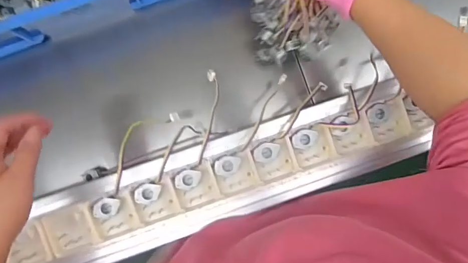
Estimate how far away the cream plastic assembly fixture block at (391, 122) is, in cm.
44.2
